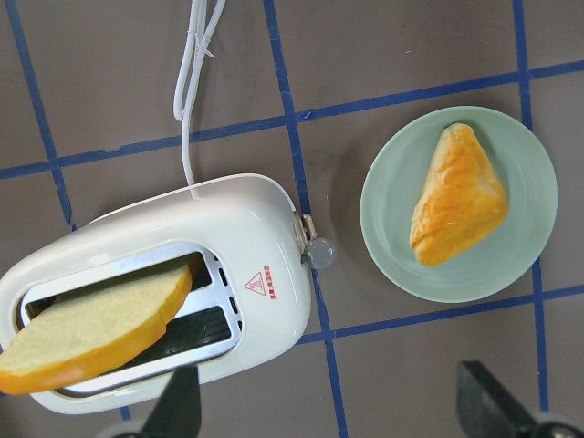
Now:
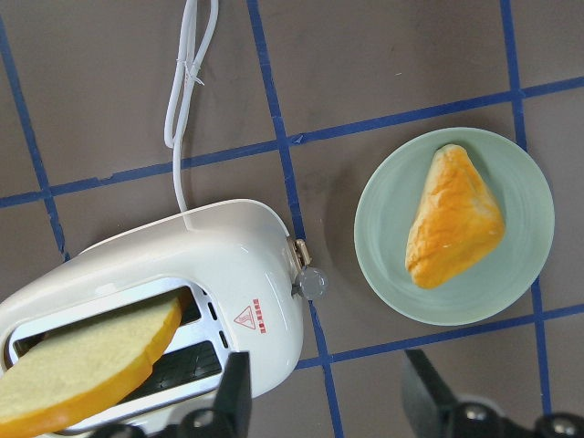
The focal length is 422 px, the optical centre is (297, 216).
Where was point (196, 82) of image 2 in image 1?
[206, 55]
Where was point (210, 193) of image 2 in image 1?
[217, 168]
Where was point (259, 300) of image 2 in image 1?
[270, 267]
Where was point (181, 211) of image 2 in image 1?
[188, 184]
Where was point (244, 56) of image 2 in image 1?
[254, 30]
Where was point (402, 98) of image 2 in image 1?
[411, 76]
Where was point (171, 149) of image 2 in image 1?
[179, 121]
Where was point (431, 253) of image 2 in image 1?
[435, 230]
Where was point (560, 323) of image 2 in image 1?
[559, 303]
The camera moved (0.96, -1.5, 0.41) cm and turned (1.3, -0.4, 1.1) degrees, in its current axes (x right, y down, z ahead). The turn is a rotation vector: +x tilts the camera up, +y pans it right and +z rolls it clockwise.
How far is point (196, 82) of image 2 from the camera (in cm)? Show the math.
Match in image 1: (206, 55)
Lens distortion: small
Without the rotation = (206, 55) rotated by (-1.3, 0.4, -1.1) degrees = (207, 68)
Parallax in y = 68 - 82 = -14 px
Pixels from centre = 68 - 216 = -148 px
Depth = (focal length * move down - pixels from centre * move ahead) / parallax = (422 * (-1.5) - (-148) * 0.41) / (-14) = (-633 - (-60.68)) / (-14) = -572.32 / (-14) = 40.9 cm
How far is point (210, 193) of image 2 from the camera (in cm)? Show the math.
Match in image 1: (217, 168)
Lens distortion: small
Without the rotation = (217, 168) rotated by (-1.3, 0.4, -1.1) degrees = (219, 179)
Parallax in y = 179 - 193 = -14 px
Pixels from centre = 179 - 216 = -37 px
Depth = (focal length * move down - pixels from centre * move ahead) / parallax = (422 * (-1.5) - (-37) * 0.41) / (-14) = (-633 - (-15.17)) / (-14) = -617.83 / (-14) = 44.1 cm
